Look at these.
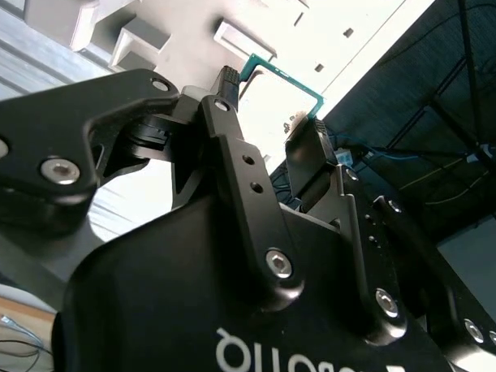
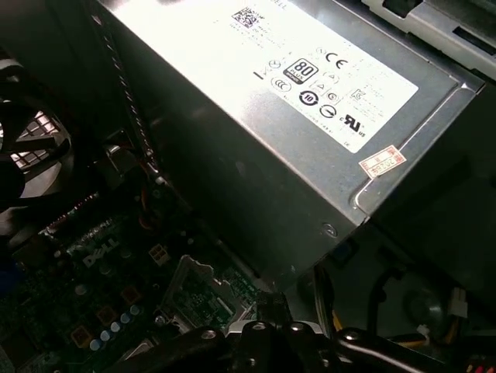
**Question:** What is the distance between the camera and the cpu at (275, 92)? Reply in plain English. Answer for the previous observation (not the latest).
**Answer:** The depth is 14.4 cm.

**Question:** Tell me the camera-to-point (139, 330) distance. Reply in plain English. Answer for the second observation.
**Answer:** It's 19.6 cm away.

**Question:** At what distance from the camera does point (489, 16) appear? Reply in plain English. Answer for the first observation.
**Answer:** Roughly 101.2 cm.

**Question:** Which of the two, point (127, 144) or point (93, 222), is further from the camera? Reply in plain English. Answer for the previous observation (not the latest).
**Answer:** Point (93, 222) is farther.

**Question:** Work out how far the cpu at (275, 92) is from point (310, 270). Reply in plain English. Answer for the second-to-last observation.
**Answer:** Roughly 8.9 cm.

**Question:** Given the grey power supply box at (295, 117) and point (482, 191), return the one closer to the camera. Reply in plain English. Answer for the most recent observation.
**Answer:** The grey power supply box at (295, 117) is nearer the lens.

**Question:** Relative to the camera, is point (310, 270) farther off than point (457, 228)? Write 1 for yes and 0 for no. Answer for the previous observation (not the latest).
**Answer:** 0

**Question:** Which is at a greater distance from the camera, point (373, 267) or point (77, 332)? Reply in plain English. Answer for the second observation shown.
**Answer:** point (373, 267)

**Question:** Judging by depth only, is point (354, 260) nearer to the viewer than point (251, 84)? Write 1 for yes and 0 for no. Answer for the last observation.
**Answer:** 0

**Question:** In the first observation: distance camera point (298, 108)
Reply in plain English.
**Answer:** 14.9 cm, roughly.

